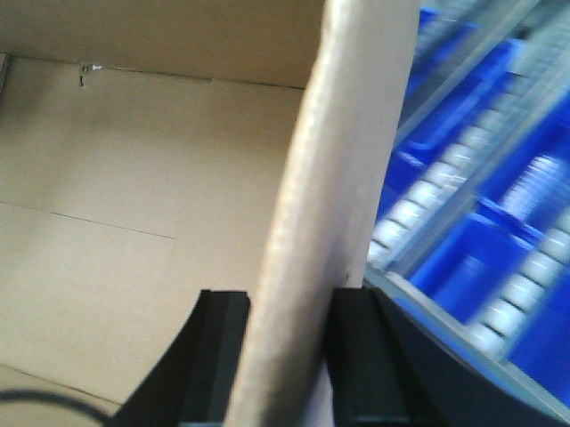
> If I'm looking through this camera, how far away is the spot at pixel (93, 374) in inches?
13 in
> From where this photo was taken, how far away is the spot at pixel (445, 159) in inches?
22 in
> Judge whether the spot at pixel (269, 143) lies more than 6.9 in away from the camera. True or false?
true
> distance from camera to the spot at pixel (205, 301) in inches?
4 in
